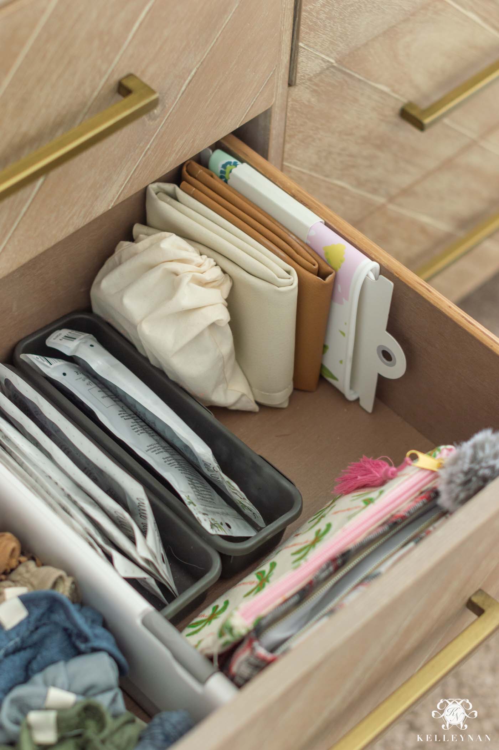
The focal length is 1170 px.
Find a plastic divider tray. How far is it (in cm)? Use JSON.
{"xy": [200, 421], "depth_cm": 85.1}
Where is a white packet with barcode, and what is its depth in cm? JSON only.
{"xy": [146, 446], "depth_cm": 82.1}
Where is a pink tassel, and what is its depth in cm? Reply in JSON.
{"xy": [368, 474], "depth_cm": 77.5}
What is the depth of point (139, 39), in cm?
72.0
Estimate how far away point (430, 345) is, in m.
0.843
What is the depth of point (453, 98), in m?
0.988
